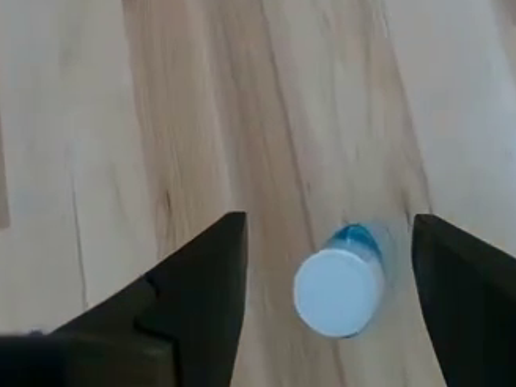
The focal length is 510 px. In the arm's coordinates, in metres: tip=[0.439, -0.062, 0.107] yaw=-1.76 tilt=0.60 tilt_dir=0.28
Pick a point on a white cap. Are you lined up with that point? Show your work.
White cap: pixel (339, 277)
Where the gripper would land if lowered vertically: (358, 234)
Offset right in the picture ≈ -0.003 m
Offset up in the picture ≈ -0.011 m
Picture right, in the arm's axes = (cos(yaw), sin(yaw)) = (cos(-1.76), sin(-1.76)) = (-0.188, -0.982)
Picture up, in the arm's axes = (-sin(yaw), cos(yaw)) = (0.982, -0.188)
Move = offset right × picture right + offset up × picture up = -0.003 × (-0.188, -0.982) + (-0.011) × (0.982, -0.188) = (-0.010, 0.005) m
Target = tip + move = (0.439, -0.062) + (-0.010, 0.005) = (0.429, -0.057) m
Distance to move = √((-0.010)² + 0.005²) = 0.011 m
Lined up (within 0.02 m)? 0.011 < 0.02, so yes
